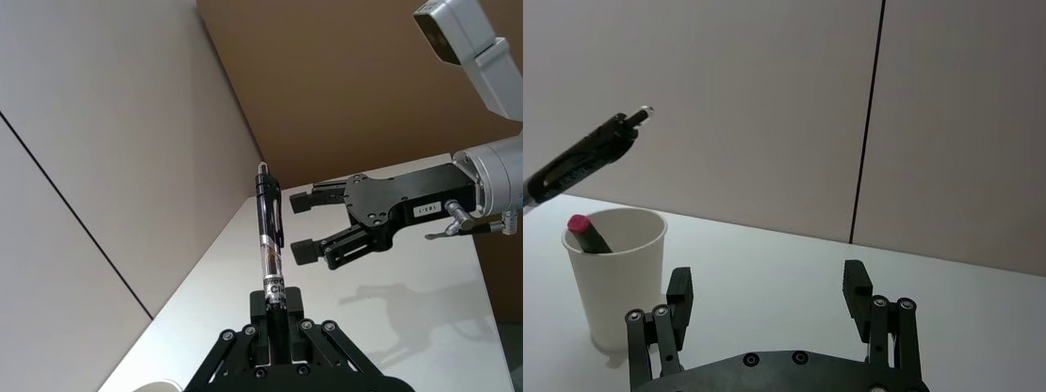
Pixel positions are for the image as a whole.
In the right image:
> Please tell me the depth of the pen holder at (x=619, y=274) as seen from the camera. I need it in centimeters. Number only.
30.2
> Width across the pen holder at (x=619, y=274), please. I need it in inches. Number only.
2.9
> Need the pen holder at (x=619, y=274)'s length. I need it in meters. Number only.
0.133
